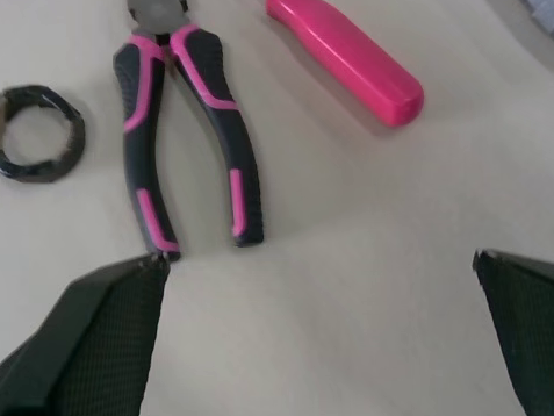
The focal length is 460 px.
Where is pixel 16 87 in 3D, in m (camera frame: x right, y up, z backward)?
(-0.117, 0.054, -0.209)

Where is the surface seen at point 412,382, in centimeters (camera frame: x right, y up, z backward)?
(5.8, -7.5, -19.0)

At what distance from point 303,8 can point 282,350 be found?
15.4 centimetres

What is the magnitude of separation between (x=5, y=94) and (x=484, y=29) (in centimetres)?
22.6

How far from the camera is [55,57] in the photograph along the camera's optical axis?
226 mm

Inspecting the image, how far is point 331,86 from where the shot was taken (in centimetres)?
21.7

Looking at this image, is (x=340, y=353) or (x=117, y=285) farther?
(x=340, y=353)

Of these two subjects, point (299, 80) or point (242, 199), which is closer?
point (242, 199)

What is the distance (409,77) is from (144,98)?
0.115 metres

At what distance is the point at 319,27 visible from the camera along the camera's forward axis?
21.0 cm

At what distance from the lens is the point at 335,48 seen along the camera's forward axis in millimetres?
208

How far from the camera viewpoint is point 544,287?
0.075 m

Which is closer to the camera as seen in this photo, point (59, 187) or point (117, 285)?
point (117, 285)

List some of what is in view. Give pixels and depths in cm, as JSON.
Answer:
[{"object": "pliers", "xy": [141, 124], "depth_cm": 19.5}]

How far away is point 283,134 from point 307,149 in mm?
13

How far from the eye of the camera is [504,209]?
20.3cm

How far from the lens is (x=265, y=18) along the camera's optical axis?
227 mm

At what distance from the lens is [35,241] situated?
203 millimetres
